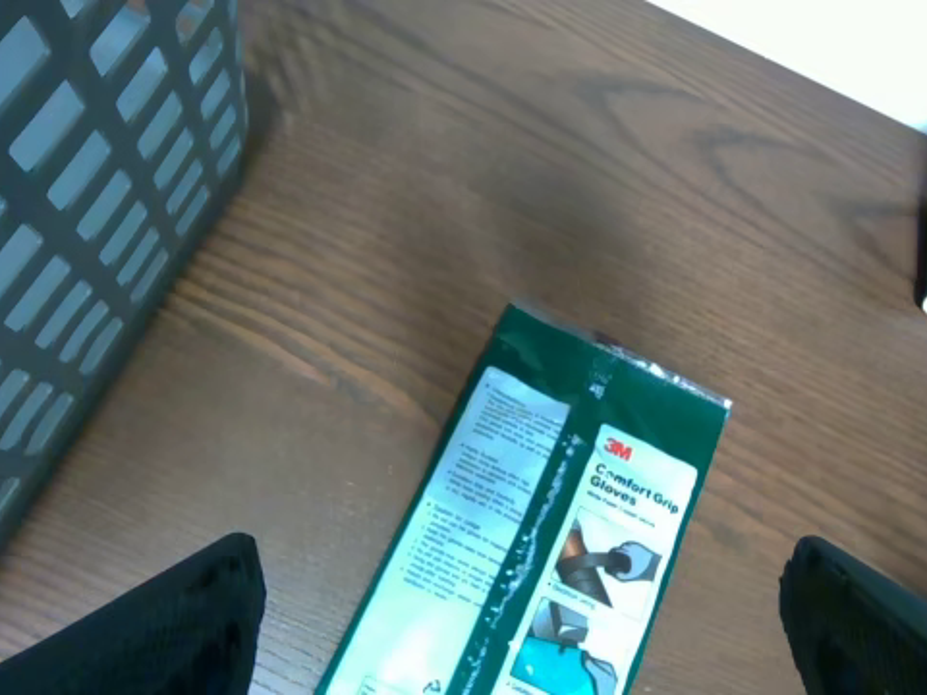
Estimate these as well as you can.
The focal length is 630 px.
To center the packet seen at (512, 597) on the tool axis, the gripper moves 0.3 centimetres to the left and 17.0 centimetres down.
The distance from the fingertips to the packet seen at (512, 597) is 22.6 centimetres.
